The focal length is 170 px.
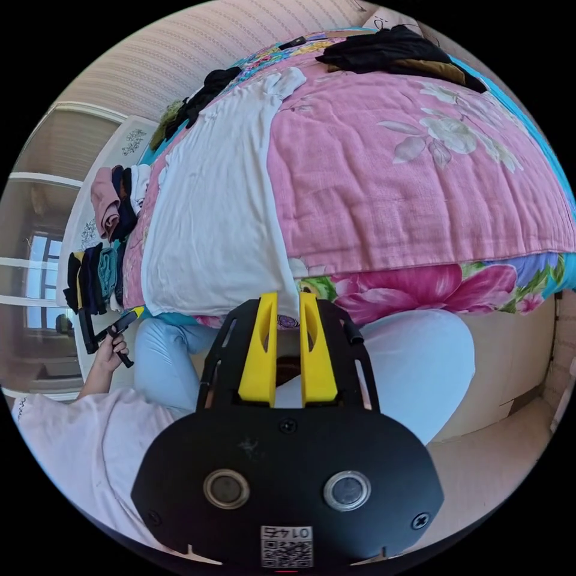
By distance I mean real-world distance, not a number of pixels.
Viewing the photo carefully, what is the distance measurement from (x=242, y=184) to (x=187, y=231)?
130 mm

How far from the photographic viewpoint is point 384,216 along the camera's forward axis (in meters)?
0.117

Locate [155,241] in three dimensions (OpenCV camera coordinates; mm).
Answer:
(-319, -128, 316)

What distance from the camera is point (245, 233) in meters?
0.181

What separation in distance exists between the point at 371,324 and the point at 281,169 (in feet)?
0.662

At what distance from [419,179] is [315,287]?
14.4 centimetres

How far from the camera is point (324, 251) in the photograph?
0.148 m

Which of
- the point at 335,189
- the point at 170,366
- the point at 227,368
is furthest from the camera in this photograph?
the point at 170,366

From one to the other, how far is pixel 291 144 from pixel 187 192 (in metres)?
0.238

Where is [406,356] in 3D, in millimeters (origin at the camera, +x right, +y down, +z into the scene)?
(100, 52, 117)

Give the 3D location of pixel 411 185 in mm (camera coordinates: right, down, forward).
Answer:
(104, -93, 101)

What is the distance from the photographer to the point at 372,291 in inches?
5.73

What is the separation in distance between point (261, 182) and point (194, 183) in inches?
7.97

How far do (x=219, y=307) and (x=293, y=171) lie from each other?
0.207 metres

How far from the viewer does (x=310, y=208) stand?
0.478 feet

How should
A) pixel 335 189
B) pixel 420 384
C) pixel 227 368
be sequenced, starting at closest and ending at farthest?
pixel 227 368 < pixel 420 384 < pixel 335 189

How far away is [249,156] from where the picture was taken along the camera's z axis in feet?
0.602

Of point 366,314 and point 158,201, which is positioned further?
point 158,201

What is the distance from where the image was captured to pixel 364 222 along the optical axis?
125 mm

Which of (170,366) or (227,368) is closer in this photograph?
(227,368)

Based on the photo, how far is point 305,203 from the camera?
0.147m

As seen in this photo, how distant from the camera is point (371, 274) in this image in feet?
0.449

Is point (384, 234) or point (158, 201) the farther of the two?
point (158, 201)
